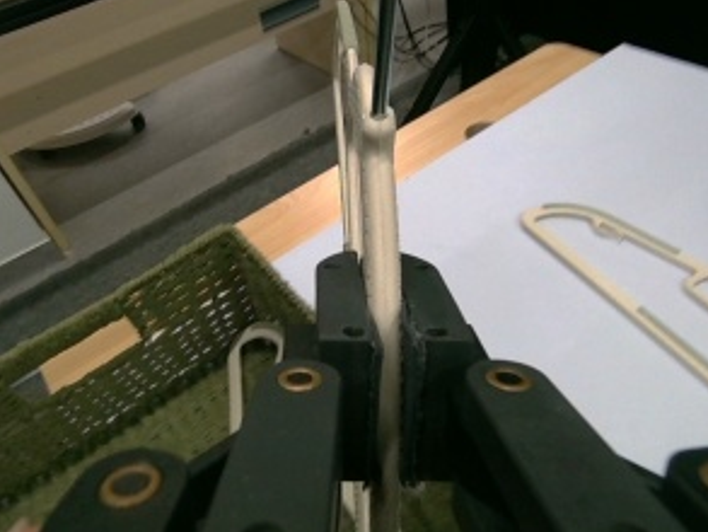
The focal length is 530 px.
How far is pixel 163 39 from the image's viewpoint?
1342 mm

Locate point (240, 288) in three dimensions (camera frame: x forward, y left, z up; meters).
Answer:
(0.398, 0.088, -0.018)

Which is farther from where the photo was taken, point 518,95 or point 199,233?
point 199,233

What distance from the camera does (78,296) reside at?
133.3cm

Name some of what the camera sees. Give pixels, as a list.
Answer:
- hanger (382, 168)

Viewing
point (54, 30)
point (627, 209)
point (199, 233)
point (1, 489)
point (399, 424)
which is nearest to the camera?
point (399, 424)

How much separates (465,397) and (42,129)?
148.2cm

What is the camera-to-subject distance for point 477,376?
0.074 meters

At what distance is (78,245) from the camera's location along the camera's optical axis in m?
1.468

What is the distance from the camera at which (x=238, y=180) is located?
1.607 m

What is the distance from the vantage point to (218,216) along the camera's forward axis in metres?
1.505

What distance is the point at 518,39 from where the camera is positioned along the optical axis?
1535 millimetres

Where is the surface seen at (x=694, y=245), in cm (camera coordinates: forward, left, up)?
(47.4, -29.5, 1.8)

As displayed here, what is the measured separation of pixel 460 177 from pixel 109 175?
1.469 metres

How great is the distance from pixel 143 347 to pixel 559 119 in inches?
20.27

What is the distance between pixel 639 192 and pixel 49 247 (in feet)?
4.672

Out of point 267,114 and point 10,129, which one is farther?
point 267,114

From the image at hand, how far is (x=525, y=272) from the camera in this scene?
0.469 metres
